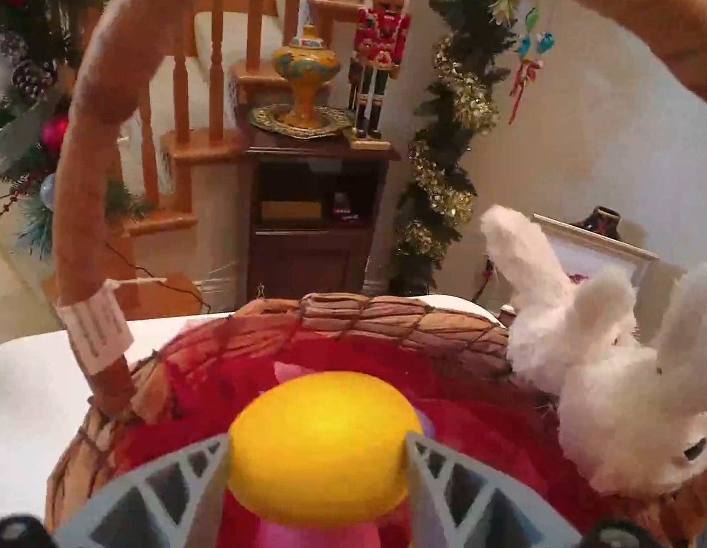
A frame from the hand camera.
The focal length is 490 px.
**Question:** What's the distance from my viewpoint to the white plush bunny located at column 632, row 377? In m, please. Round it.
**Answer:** Roughly 0.17 m.

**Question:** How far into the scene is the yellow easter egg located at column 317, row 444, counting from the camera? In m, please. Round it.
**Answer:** Roughly 0.11 m.

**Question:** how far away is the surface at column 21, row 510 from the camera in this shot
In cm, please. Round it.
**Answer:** Roughly 24 cm.

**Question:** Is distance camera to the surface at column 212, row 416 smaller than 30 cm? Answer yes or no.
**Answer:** Yes.

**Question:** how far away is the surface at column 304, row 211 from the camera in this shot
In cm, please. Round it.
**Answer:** Roughly 114 cm.

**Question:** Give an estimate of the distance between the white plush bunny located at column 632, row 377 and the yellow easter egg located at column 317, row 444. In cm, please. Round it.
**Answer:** Roughly 12 cm.

